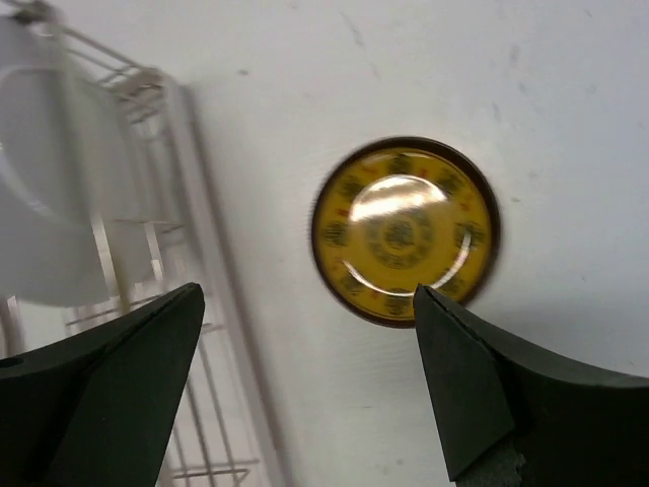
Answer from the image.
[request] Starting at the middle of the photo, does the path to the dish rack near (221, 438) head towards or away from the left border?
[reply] Towards
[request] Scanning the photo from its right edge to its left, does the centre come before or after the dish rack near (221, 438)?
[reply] Before
